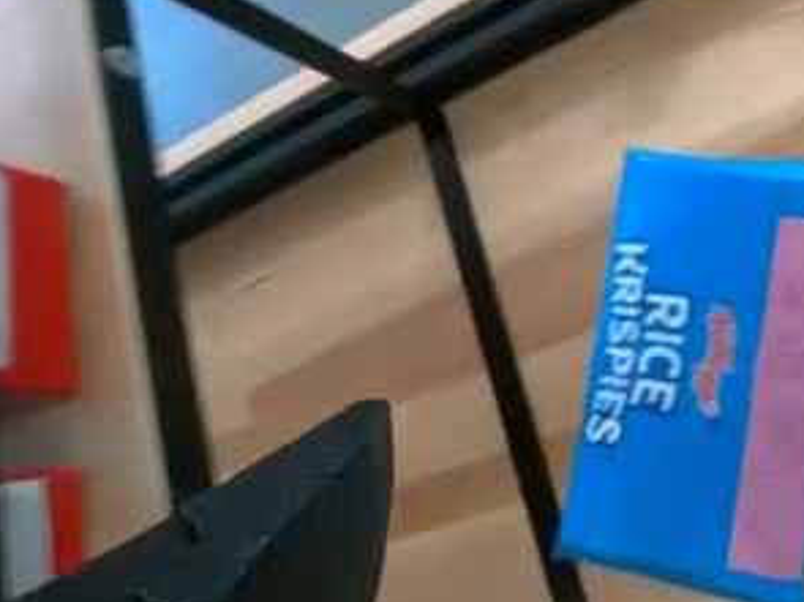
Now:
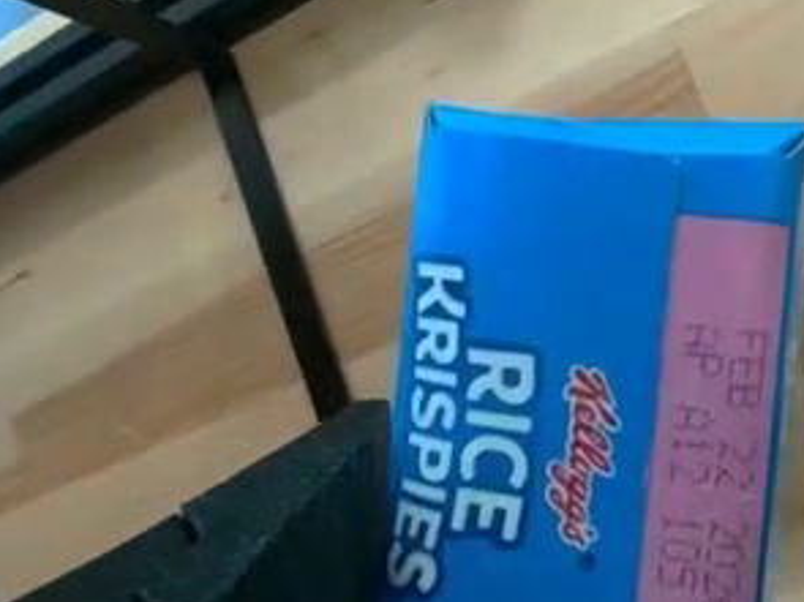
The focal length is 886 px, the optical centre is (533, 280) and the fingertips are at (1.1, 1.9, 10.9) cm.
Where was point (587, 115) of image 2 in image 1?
[731, 155]
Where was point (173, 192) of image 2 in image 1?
[385, 220]
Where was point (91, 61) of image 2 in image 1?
[336, 114]
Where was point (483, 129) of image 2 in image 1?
[664, 161]
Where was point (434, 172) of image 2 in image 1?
[631, 189]
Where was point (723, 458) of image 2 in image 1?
[803, 365]
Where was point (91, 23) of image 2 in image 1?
[343, 82]
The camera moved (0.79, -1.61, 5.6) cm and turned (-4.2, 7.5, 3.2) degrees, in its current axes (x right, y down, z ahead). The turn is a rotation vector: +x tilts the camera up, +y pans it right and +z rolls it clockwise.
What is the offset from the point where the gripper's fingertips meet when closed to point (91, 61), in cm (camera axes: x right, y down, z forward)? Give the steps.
Match in image 1: (336, 114)
Lens distortion: small
With the camera's turn undone = (336, 114) rotated by (4.2, -7.5, -3.2) degrees = (194, 53)
Parallax in x = 194 - 91 = 103 px
Pixels from centre = 194 - 533 = -339 px
Depth = (focal length × move right - pixels from centre × move ahead) / parallax = (886 × 0.79 - (-339) × 5.6) / 103 = (699.94 - (-1898.4)) / 103 = 2598.34 / 103 = 25.2 cm
Right of the camera = (x - centre x) × depth / focal length = (91 - 533) × 25.2 / 886 = -12.6 cm
Down from the camera = (y - centre y) × depth / focal length = (61 - 280) × 25.2 / 886 = -6.2 cm
From the fingertips = (right, down, depth) - fingertips = (-12.6, -6.2, 25.2) - (1.1, 1.9, 10.9) = (-13.7, -8.1, 14.3) cm
Between the fingers? no
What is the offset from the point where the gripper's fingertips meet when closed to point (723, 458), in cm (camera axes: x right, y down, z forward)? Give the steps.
Match in image 1: (803, 365)
Lens distortion: small
With the camera's turn undone = (803, 365) rotated by (4.2, -7.5, -3.2) degrees = (682, 287)
Parallax in y = 287 - 458 = -171 px
Pixels from centre = 287 - 280 = 7 px
Depth = (focal length × move down - pixels from centre × move ahead) / parallax = (886 × (-1.61) - 7 × 5.6) / (-171) = (-1426.46 - 39.2) / (-171) = -1465.66 / (-171) = 8.6 cm
Right of the camera = (x - centre x) × depth / focal length = (723 - 533) × 8.6 / 886 = 1.8 cm
Down from the camera = (y - centre y) × depth / focal length = (458 - 280) × 8.6 / 886 = 1.7 cm
From the fingertips = (right, down, depth) - fingertips = (1.8, 1.7, 8.6) - (1.1, 1.9, 10.9) = (0.7, -0.2, -2.3) cm
Between the fingers? yes
